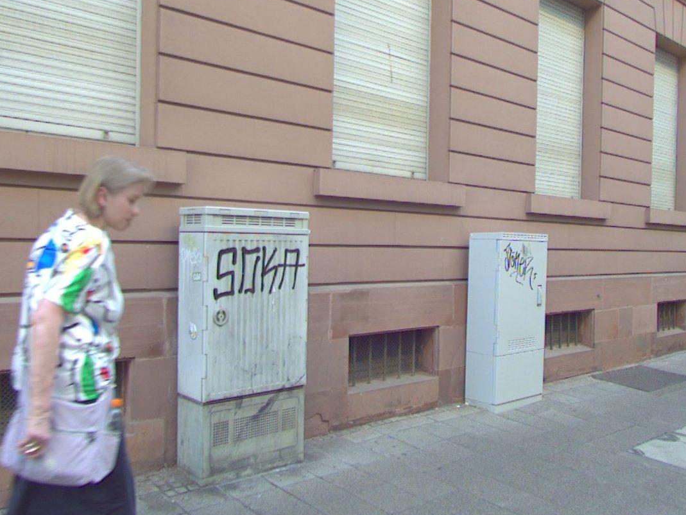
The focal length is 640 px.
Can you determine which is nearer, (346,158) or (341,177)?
(341,177)

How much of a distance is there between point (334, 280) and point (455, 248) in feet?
4.61

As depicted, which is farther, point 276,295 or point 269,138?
point 269,138

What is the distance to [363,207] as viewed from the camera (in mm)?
4867

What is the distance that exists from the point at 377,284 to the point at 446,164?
4.35ft

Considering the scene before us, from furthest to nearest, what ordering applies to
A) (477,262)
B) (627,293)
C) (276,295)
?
(627,293) → (477,262) → (276,295)

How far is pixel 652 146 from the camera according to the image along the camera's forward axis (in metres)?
8.14

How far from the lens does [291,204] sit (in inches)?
173

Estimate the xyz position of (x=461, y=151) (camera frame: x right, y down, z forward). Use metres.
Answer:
(1.03, -0.89, 5.60)

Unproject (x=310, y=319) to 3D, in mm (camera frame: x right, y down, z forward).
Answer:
(-229, 415, 4455)

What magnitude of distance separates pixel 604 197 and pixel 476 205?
230cm

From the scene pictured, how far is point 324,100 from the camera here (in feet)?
15.0

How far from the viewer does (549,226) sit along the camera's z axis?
259 inches

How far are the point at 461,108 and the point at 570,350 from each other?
2872 millimetres

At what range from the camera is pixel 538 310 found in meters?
5.77

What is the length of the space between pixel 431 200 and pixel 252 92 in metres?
1.86

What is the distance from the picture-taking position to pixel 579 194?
7446 millimetres

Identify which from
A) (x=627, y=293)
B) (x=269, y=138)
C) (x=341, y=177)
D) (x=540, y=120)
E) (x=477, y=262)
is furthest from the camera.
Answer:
(x=627, y=293)

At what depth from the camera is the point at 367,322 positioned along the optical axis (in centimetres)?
483

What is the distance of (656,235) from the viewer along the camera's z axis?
8234 millimetres

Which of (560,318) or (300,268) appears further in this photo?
(560,318)

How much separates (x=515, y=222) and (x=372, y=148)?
1791 mm

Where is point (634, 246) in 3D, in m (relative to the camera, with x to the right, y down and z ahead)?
(3.55, -0.13, 7.90)
